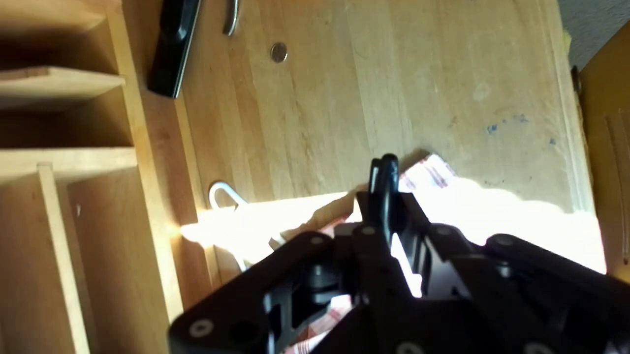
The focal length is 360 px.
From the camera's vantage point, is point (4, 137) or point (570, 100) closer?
point (570, 100)

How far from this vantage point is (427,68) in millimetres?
363

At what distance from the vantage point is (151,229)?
14.10 inches

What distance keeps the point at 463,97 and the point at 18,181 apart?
39.8 cm

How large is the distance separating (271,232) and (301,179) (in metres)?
0.09

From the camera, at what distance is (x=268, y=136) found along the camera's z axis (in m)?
0.47

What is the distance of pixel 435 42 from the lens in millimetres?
357

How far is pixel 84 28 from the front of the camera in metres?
0.35

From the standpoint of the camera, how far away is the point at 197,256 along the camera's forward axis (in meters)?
0.54

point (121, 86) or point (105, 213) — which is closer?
point (121, 86)

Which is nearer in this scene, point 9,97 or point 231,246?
point 9,97

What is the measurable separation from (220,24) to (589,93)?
52.6 cm

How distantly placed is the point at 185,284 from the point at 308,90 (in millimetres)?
346

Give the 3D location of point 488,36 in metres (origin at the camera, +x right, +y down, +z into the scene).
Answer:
(0.158, -0.132, 0.334)

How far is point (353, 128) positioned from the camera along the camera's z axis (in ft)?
1.35

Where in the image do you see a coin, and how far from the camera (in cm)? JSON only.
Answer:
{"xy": [279, 52], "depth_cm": 44.7}

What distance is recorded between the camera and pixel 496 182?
0.34 m

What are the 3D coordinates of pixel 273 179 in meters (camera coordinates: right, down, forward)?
(-0.058, 0.001, 0.477)
